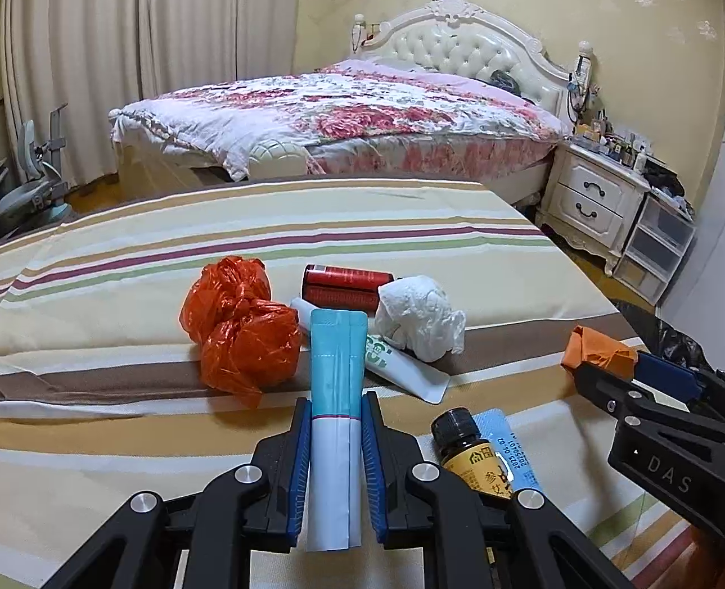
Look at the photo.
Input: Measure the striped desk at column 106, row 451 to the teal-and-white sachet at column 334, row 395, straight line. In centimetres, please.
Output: Roughly 12.1 cm
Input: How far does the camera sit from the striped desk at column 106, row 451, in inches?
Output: Roughly 4.7 in
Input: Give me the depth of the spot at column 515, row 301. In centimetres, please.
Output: Roughly 23.3 cm
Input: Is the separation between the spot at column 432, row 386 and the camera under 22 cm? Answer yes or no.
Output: Yes
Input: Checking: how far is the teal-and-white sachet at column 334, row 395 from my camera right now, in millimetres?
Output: Roughly 112 mm
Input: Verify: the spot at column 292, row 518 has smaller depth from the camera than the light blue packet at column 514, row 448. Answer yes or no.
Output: Yes
